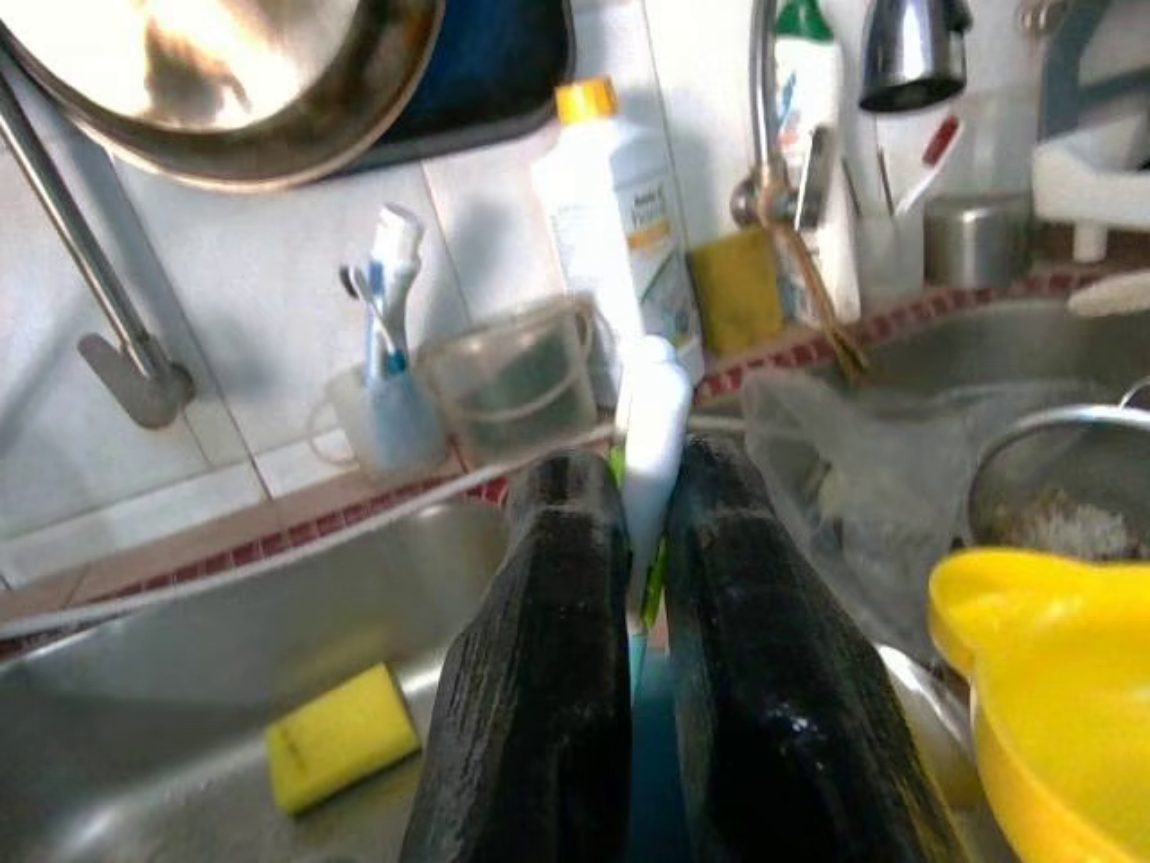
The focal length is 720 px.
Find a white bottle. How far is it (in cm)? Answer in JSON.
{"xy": [604, 184], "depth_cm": 46.3}
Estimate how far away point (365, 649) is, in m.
0.52
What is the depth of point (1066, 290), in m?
0.57
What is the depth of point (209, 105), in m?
0.41
